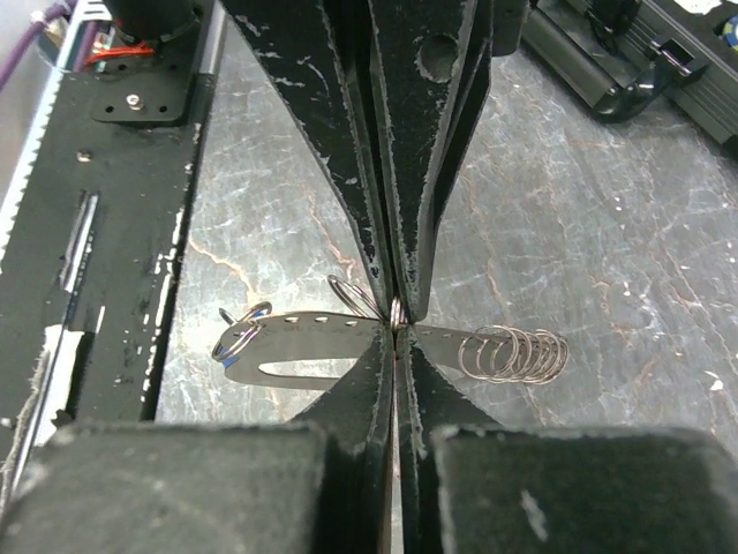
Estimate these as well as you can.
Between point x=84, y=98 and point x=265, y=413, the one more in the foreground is point x=265, y=413.
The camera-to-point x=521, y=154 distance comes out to 34.5 cm.
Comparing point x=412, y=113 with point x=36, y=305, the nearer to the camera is point x=412, y=113.
